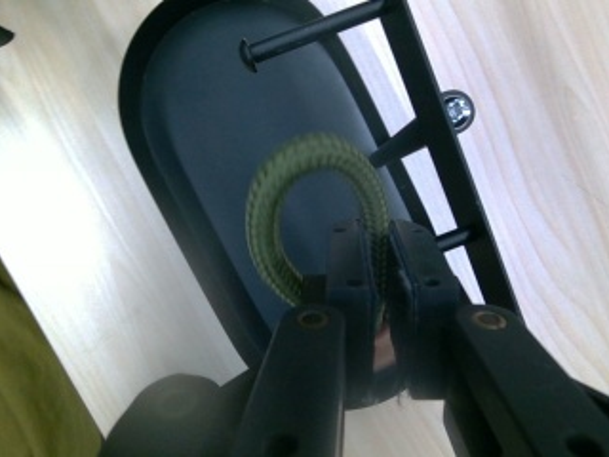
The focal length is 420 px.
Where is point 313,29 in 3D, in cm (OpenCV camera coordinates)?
(0.3, -5.3, 11.0)

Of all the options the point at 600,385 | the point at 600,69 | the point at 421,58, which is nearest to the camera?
the point at 421,58

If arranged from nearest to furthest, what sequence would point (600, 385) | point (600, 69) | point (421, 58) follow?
point (421, 58) → point (600, 69) → point (600, 385)

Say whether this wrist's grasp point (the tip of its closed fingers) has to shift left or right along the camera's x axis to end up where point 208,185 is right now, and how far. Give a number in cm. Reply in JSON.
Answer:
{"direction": "left", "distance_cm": 8.5}

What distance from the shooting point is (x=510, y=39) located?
0.28 m

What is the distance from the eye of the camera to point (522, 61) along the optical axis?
279 mm

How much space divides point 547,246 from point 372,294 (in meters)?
0.27

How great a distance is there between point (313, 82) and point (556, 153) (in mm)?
182

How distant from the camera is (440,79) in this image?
283 millimetres

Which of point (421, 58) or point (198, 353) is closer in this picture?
point (421, 58)

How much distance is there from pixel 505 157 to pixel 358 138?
10.7 centimetres

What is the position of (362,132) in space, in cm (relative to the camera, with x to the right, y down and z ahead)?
(4.1, -6.7, 28.7)

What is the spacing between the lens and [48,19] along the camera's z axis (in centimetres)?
29.3

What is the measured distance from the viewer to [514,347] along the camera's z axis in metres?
0.06

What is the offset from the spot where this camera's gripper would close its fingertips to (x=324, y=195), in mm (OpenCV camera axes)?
(-3, -30, 181)

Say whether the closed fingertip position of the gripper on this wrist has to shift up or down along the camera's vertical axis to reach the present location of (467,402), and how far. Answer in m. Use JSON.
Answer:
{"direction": "down", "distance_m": 0.023}

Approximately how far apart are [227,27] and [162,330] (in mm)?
219

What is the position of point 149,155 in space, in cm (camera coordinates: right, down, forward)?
(-10.6, -5.1, 29.4)

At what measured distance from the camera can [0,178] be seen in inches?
12.06

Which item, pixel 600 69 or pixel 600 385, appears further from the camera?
pixel 600 385

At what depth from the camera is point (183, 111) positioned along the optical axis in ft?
0.96

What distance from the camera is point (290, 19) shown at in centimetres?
28.1

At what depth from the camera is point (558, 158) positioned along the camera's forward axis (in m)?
0.28

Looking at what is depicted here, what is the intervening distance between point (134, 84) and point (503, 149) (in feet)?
0.85

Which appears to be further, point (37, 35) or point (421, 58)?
point (37, 35)

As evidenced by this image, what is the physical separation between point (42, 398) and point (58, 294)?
11.4 cm

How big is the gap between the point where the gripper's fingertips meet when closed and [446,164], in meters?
0.03
